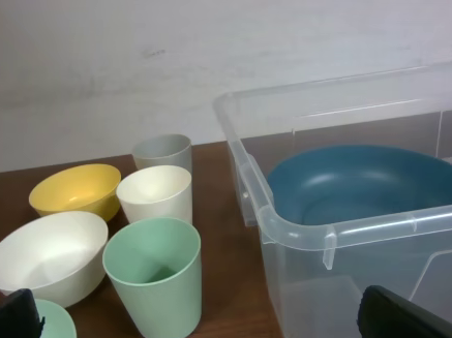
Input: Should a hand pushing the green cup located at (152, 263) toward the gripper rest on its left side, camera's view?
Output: yes
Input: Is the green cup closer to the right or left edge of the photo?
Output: left
